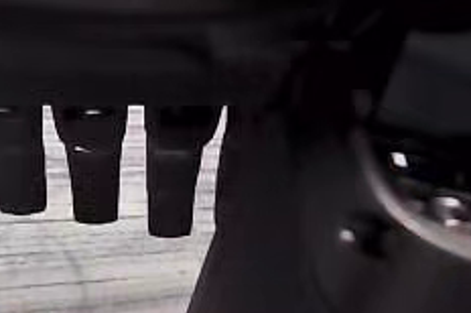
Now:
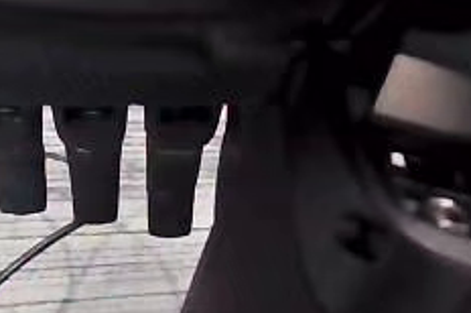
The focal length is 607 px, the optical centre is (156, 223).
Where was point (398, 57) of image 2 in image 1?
on the gripper
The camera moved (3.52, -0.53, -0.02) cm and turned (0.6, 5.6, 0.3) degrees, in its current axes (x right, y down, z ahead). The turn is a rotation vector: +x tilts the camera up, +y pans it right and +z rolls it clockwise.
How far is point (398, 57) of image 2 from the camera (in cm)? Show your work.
Same point in image 1: it moves with the camera, so can't triangulate
Depth ≈ 5.9 cm
